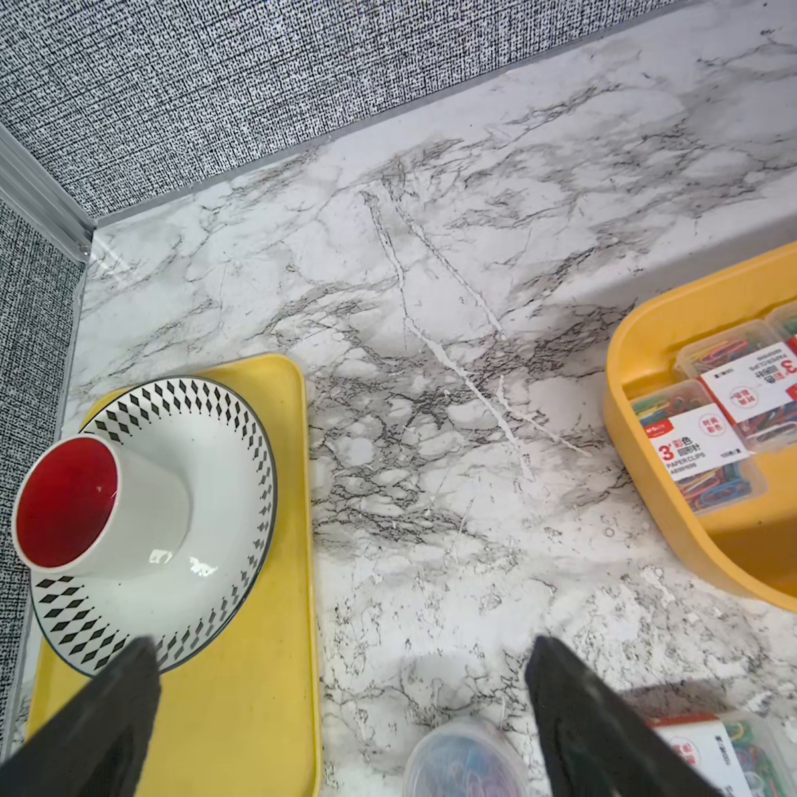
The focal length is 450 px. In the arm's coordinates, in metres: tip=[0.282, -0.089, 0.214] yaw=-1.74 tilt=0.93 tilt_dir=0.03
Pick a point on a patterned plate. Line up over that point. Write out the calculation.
Patterned plate: pixel (228, 442)
Where the gripper would land: (418, 639)
Offset right in the image ≈ -0.133 m
Offset up in the image ≈ 0.126 m
Image right, in the arm's axes = (cos(yaw), sin(yaw)) = (cos(-1.74), sin(-1.74)) = (-0.168, -0.986)
Image up, in the arm's axes = (-sin(yaw), cos(yaw)) = (0.986, -0.168)
Move = offset right × image right + offset up × image up = -0.133 × (-0.168, -0.986) + 0.126 × (0.986, -0.168) = (0.147, 0.110) m
Target = tip + move = (0.282, -0.089) + (0.147, 0.110) = (0.429, 0.021) m
Distance to move = √(0.147² + 0.110²) = 0.184 m
Lined up already (within 0.02 m)? 0.184 ≥ 0.02, so no
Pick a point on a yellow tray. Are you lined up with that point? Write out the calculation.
Yellow tray: pixel (277, 724)
Where the gripper would land: (418, 639)
Offset right in the image ≈ -0.090 m
Offset up in the image ≈ -0.046 m
Image right, in the arm's axes = (cos(yaw), sin(yaw)) = (cos(-1.74), sin(-1.74)) = (-0.168, -0.986)
Image up, in the arm's axes = (-sin(yaw), cos(yaw)) = (0.986, -0.168)
Move = offset right × image right + offset up × image up = -0.090 × (-0.168, -0.986) + (-0.046) × (0.986, -0.168) = (-0.030, 0.096) m
Target = tip + move = (0.282, -0.089) + (-0.030, 0.096) = (0.252, 0.007) m
Distance to move = √((-0.030)² + 0.096²) = 0.101 m
Lined up (within 0.02 m)? 0.101 ≥ 0.02, so no
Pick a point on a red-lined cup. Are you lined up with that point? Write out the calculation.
Red-lined cup: pixel (133, 510)
Where the gripper would land: (418, 639)
Offset right in the image ≈ -0.164 m
Offset up in the image ≈ 0.067 m
Image right, in the arm's axes = (cos(yaw), sin(yaw)) = (cos(-1.74), sin(-1.74)) = (-0.168, -0.986)
Image up, in the arm's axes = (-sin(yaw), cos(yaw)) = (0.986, -0.168)
Move = offset right × image right + offset up × image up = -0.164 × (-0.168, -0.986) + 0.067 × (0.986, -0.168) = (0.094, 0.150) m
Target = tip + move = (0.282, -0.089) + (0.094, 0.150) = (0.376, 0.061) m
Distance to move = √(0.094² + 0.150²) = 0.177 m
Lined up (within 0.02 m)? 0.177 ≥ 0.02, so no
